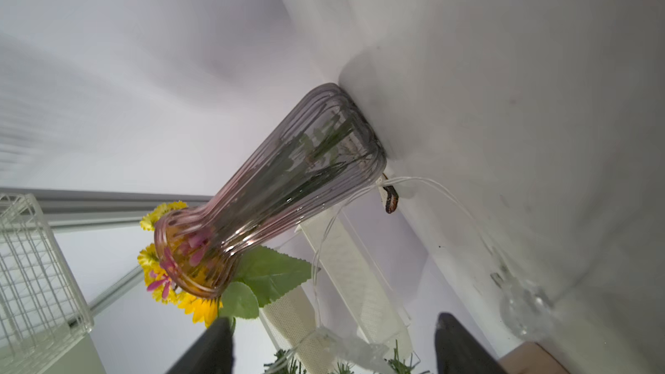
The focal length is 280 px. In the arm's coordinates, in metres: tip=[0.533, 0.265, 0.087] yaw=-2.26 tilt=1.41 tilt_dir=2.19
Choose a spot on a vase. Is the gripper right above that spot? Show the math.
Vase: at (321, 156)
Spot straight below the gripper: (509, 220)
Offset right in the picture ≈ -0.038 m
Offset up in the picture ≈ -0.160 m (as if seen from straight overhead; perspective puts the point's pixel above the landing spot)
Picture right, in the arm's axes = (cos(yaw), sin(yaw)) = (cos(-2.26), sin(-2.26)) = (-0.636, -0.772)
Picture up, in the arm's axes = (-sin(yaw), cos(yaw)) = (0.772, -0.636)
Move = offset right * picture right + offset up * picture up = -0.038 * (-0.636, -0.772) + (-0.160) * (0.772, -0.636) = (-0.099, 0.131) m
Goal = tip + move = (0.533, 0.265) + (-0.099, 0.131) = (0.434, 0.396) m
Length of the move = sqrt((-0.099)^2 + 0.131^2) = 0.164 m
Lined up (within 0.02 m)? 0.164 >= 0.02, so no
